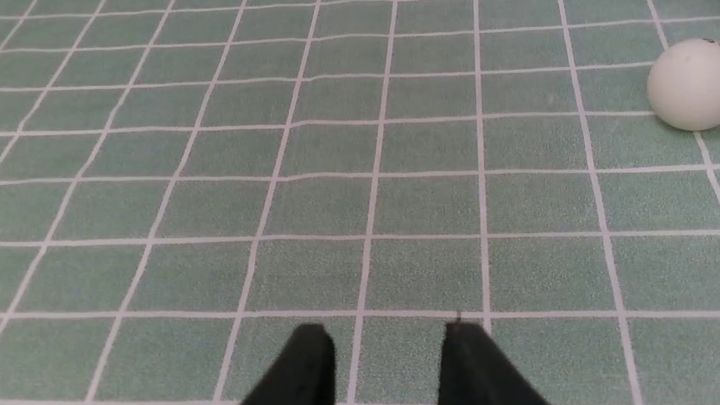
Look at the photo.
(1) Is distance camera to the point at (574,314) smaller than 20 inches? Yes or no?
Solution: Yes
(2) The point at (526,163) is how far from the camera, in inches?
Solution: Depth: 13.4 inches.
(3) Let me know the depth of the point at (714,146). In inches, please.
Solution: Around 13.2 inches.
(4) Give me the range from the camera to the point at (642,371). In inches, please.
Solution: Depth: 10.2 inches.
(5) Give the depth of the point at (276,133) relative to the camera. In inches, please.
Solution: The camera is 14.8 inches from the point at (276,133).
